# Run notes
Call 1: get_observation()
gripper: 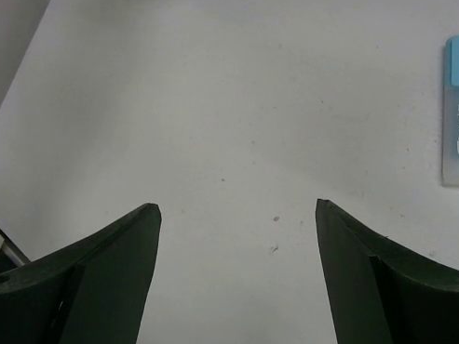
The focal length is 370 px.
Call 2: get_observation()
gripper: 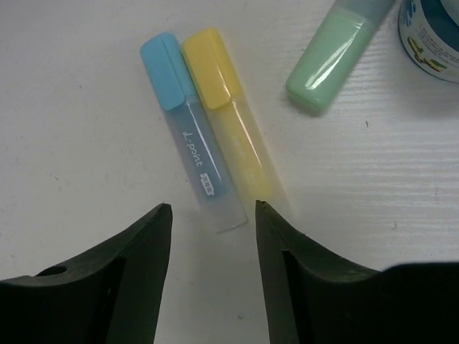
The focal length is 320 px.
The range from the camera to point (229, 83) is 6.5 in.
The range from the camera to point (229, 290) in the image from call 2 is 7.4 in.
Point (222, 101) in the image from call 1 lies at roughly 15.3 in from the camera.
